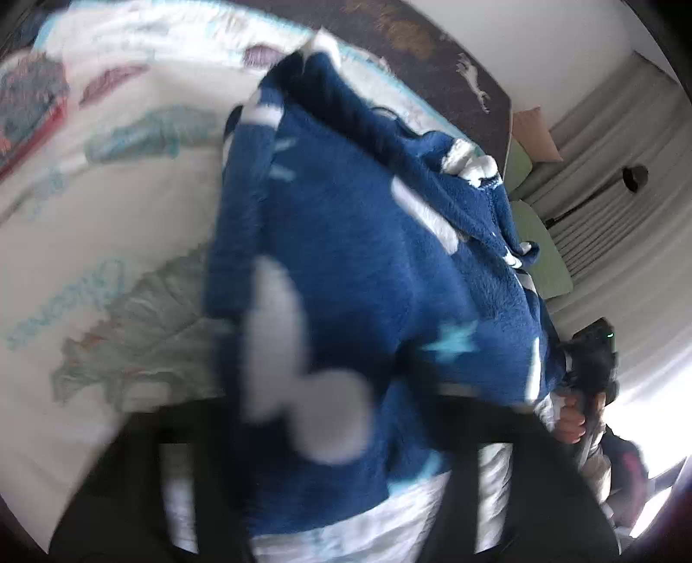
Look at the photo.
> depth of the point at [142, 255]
10.5 cm
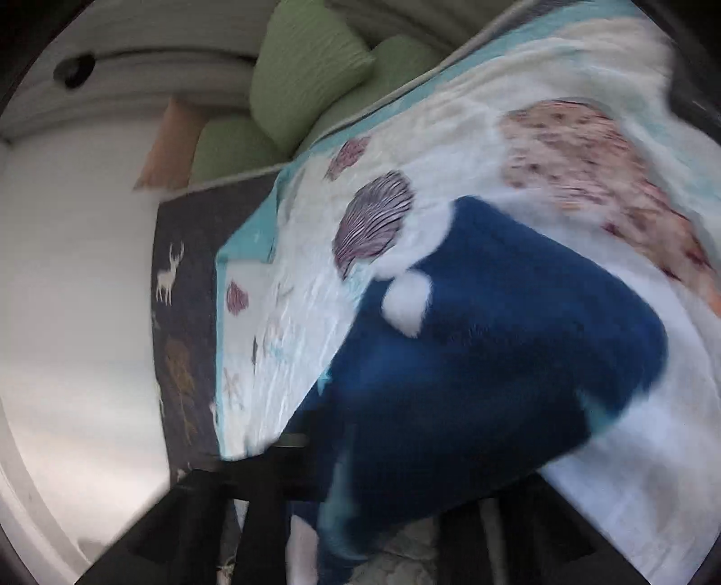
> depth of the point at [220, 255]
71.8 cm
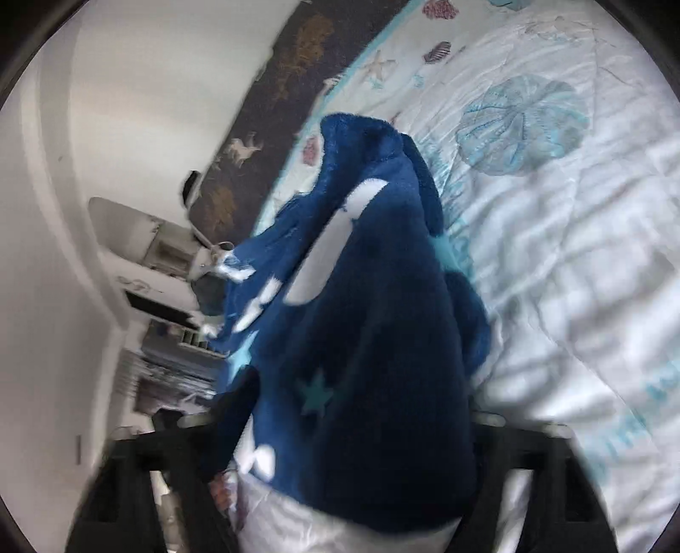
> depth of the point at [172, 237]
323.2 cm
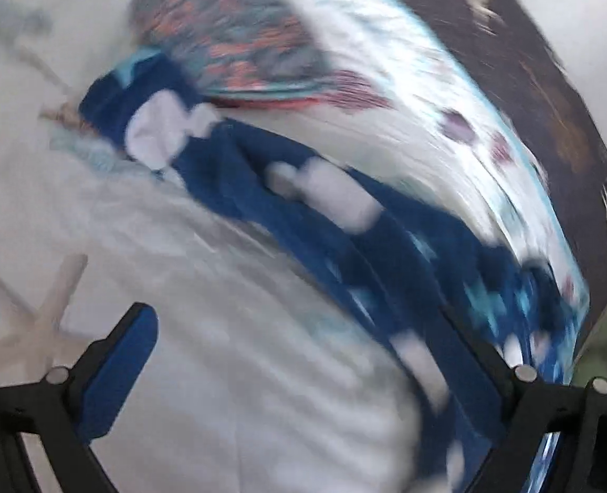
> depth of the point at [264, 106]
29.5 cm
